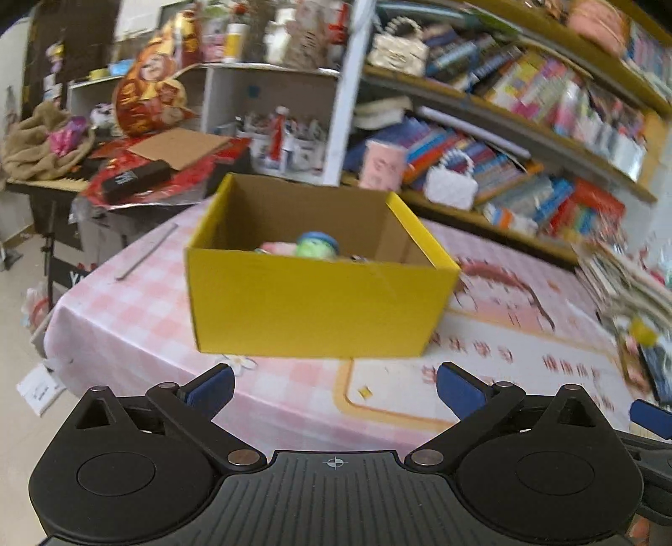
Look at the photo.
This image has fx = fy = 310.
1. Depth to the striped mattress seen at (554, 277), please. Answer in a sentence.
This photo doesn't show any striped mattress.
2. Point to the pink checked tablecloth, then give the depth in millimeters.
(139, 311), 321 mm
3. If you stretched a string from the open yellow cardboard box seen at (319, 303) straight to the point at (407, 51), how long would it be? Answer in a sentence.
The distance from the open yellow cardboard box seen at (319, 303) to the point at (407, 51) is 650 mm.
